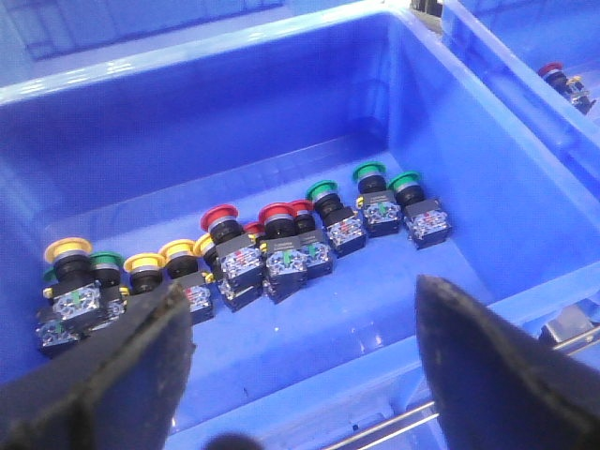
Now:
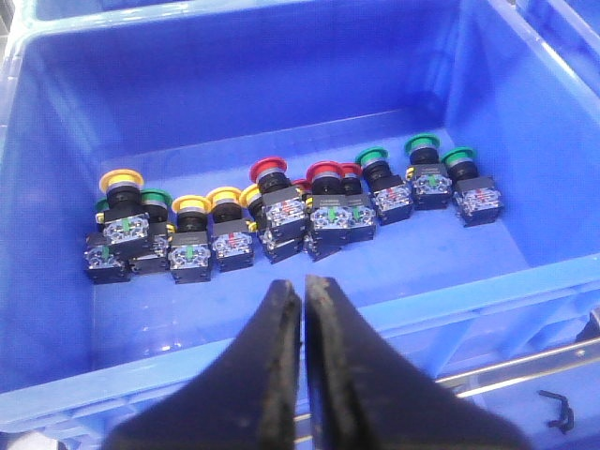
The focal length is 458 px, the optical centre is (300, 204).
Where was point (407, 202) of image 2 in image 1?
[360, 233]
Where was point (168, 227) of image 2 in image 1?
[121, 290]
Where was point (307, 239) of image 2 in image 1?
[265, 284]
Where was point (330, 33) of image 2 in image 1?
[265, 75]
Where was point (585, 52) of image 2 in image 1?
[508, 75]
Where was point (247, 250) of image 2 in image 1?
[205, 304]
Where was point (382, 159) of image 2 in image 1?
[332, 192]
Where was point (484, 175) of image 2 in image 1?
[430, 198]
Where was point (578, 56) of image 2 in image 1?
[503, 78]
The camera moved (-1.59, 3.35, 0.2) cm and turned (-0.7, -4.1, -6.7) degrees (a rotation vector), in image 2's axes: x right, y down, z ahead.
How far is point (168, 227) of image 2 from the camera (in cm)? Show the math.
Same point in image 1: (121, 290)
Lens distortion: small
With the camera's turn undone = (121, 290) rotated by (0.7, 4.1, 6.7) degrees = (150, 263)
Shift in y = 263 − 227 = 36 px
Pixels from centre = 263 − 204 = 59 px
Depth = (focal length × move down − pixels from centre × move ahead) ÷ shift = (458 × 3.35 − 59 × 0.2) ÷ 36 = (1534.3 − 11.8) ÷ 36 = 1522.5 ÷ 36 = 42.3 cm
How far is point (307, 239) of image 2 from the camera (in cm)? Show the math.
Same point in image 1: (265, 284)
Lens distortion: small
With the camera's turn undone = (265, 284) rotated by (0.7, 4.1, 6.7) degrees = (289, 275)
Shift in y = 275 − 239 = 36 px
Pixels from centre = 275 − 204 = 71 px
Depth = (focal length × move down − pixels from centre × move ahead) ÷ shift = (458 × 3.35 − 71 × 0.2) ÷ 36 = (1534.3 − 14.2) ÷ 36 = 1520.1 ÷ 36 = 42.2 cm
